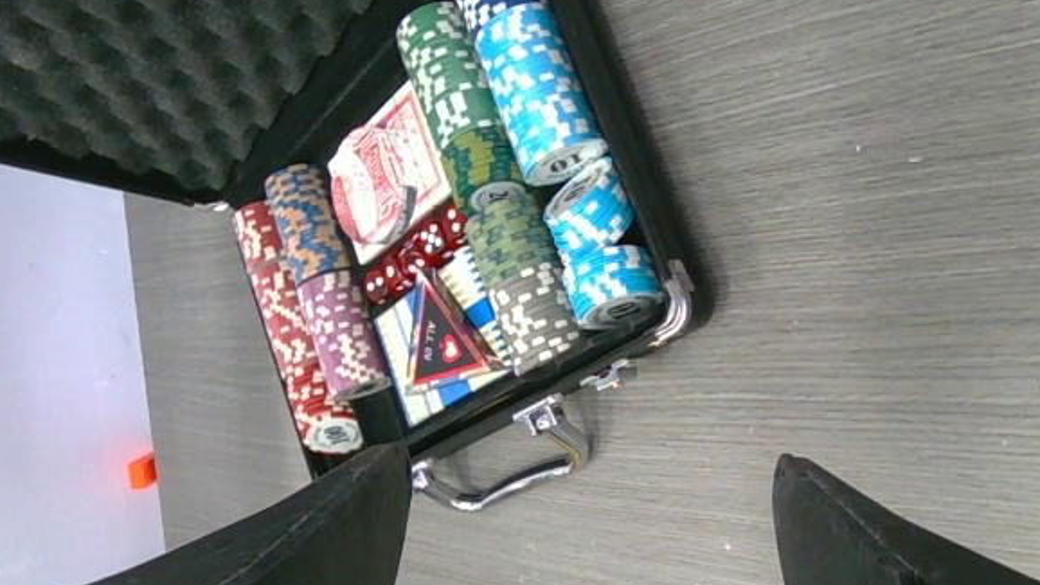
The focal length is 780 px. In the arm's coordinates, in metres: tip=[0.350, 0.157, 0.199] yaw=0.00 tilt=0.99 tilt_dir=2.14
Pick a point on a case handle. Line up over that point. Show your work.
Case handle: at (547, 422)
Where the gripper would land: (902, 390)
Offset right in the picture ≈ -0.150 m
Offset up in the picture ≈ -0.024 m
Picture right, in the arm's axes = (cos(yaw), sin(yaw)) = (cos(0.00), sin(0.00)) = (1.000, 0.000)
Picture up, in the arm's axes = (-sin(yaw), cos(yaw)) = (0.000, 1.000)
Move = offset right * picture right + offset up * picture up = -0.150 * (1.000, 0.000) + (-0.024) * (0.000, 1.000) = (-0.150, -0.024) m
Goal = tip + move = (0.350, 0.157) + (-0.150, -0.024) = (0.200, 0.133) m
Length of the move = sqrt((-0.150)^2 + (-0.024)^2) = 0.152 m
Lined up before the move (within 0.02 m)? 0.152 >= 0.02, so no
